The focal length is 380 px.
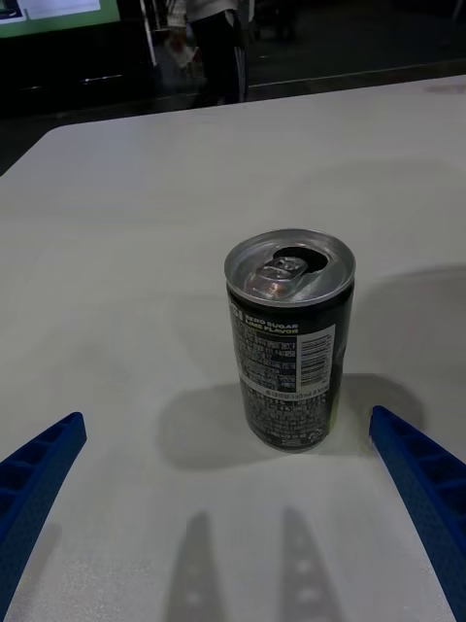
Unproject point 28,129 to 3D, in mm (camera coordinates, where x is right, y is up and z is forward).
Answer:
(-1900, 1715, 3539)

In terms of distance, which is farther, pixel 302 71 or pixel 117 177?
pixel 302 71

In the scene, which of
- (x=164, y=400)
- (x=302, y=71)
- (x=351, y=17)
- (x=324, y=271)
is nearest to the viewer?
(x=324, y=271)

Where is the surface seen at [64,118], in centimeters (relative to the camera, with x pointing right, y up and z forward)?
(-160.9, 187.7, 364.3)

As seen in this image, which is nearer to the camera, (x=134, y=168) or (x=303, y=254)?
(x=303, y=254)

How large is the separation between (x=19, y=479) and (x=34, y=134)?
13.286ft

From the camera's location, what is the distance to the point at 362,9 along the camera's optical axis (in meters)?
4.567

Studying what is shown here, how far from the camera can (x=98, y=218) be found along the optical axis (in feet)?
1.439

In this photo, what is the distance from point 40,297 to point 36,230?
137 millimetres

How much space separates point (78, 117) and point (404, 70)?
306.7cm

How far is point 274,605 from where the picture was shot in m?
0.155

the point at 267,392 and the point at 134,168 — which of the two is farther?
the point at 134,168

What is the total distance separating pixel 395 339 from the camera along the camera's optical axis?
254 millimetres

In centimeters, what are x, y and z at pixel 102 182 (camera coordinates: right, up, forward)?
(-17.7, 17.9, 51.9)

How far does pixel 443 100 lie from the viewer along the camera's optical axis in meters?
0.620

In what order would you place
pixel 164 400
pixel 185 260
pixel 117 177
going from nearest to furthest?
1. pixel 164 400
2. pixel 185 260
3. pixel 117 177

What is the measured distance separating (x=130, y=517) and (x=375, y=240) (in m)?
0.290

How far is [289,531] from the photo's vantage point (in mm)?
176

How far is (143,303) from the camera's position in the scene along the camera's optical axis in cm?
31.3

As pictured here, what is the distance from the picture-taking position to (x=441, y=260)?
1.019ft

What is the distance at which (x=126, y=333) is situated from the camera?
0.944 ft

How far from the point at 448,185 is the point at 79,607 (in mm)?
466

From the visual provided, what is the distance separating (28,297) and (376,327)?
0.291 m
